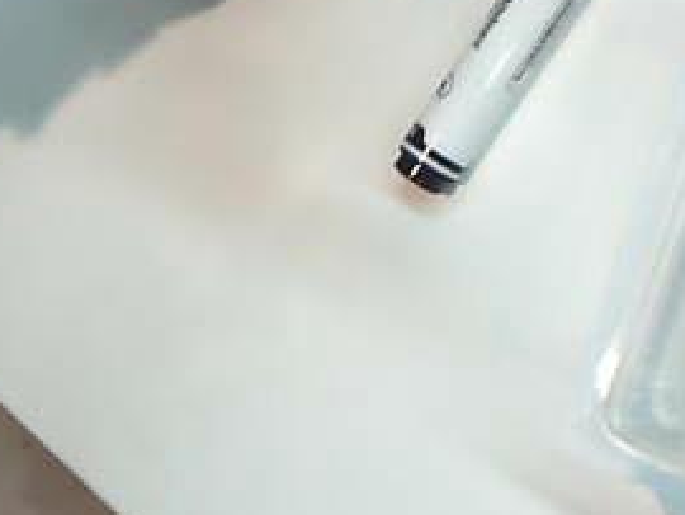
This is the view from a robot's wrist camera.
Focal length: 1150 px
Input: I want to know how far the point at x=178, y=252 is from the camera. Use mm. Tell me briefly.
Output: The point at x=178, y=252 sits 316 millimetres from the camera.
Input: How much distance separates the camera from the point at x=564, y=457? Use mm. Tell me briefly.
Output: The camera is separated from the point at x=564, y=457 by 252 millimetres.
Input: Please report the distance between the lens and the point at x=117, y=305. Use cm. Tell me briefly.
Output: In this image, the depth of the point at x=117, y=305 is roughly 32.5 centimetres.
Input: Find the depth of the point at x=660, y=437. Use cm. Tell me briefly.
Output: Seen from the camera, the point at x=660, y=437 lies at a depth of 24.3 centimetres.
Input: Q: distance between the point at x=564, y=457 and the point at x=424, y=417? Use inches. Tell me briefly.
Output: The distance separating the point at x=564, y=457 and the point at x=424, y=417 is roughly 1.3 inches.
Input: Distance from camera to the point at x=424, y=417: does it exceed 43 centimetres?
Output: no
